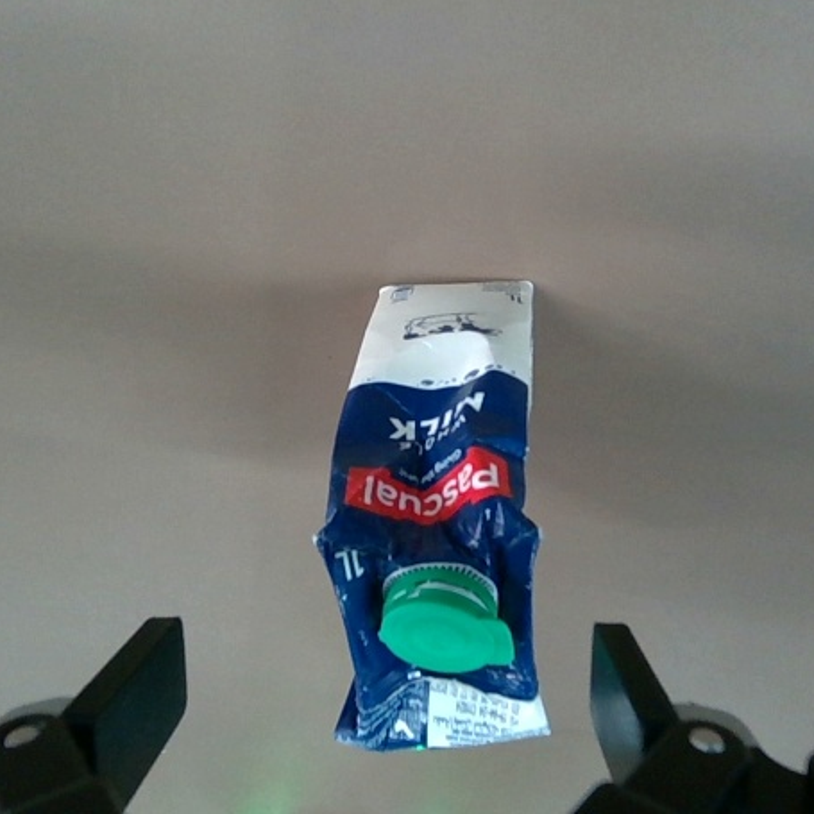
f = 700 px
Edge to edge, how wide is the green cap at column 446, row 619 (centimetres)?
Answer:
3.1 cm
